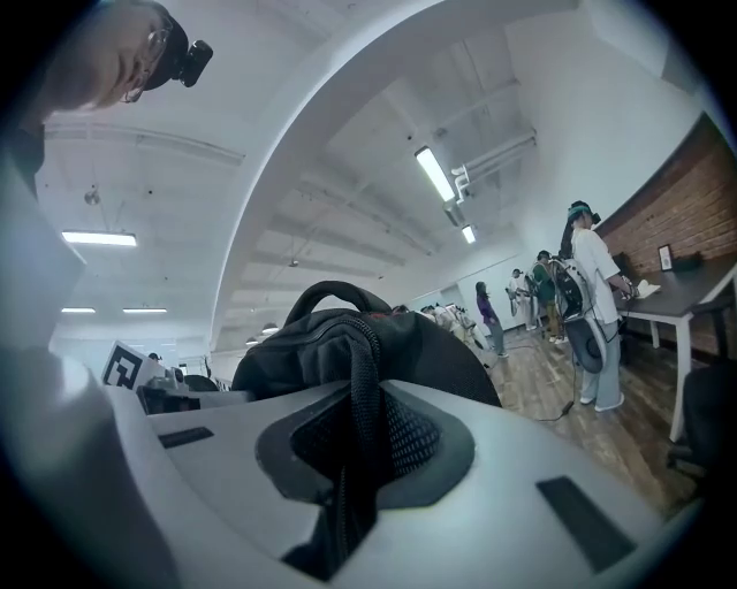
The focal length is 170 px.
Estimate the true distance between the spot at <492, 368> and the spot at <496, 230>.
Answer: 4.412 metres
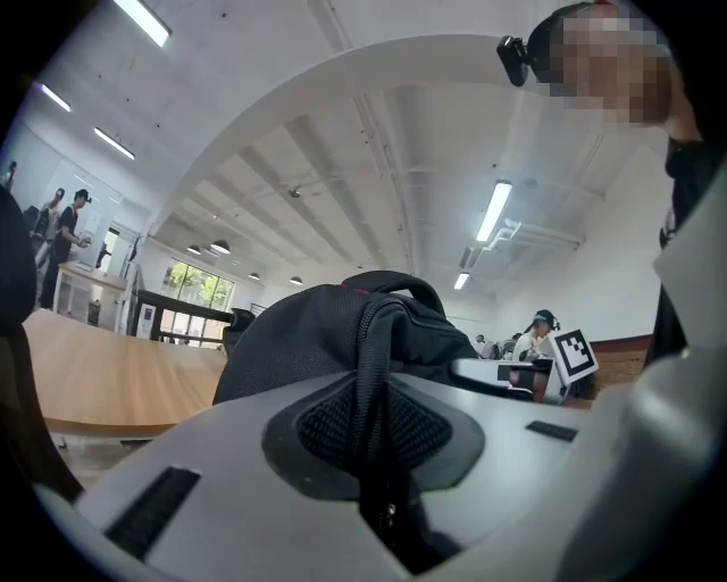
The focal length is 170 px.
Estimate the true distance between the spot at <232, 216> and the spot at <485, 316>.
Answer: 8.845 metres
